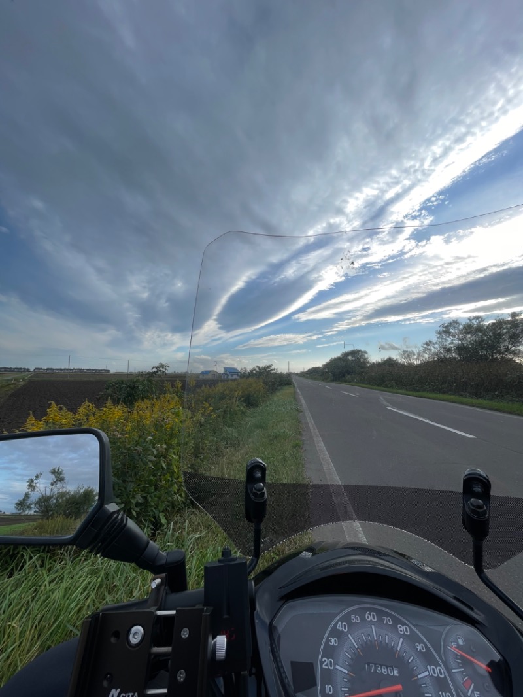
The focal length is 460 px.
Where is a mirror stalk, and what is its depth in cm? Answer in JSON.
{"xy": [255, 505], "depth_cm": 42.9}
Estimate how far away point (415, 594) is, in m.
0.429
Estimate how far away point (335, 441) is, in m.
0.605
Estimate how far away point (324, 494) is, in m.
0.543
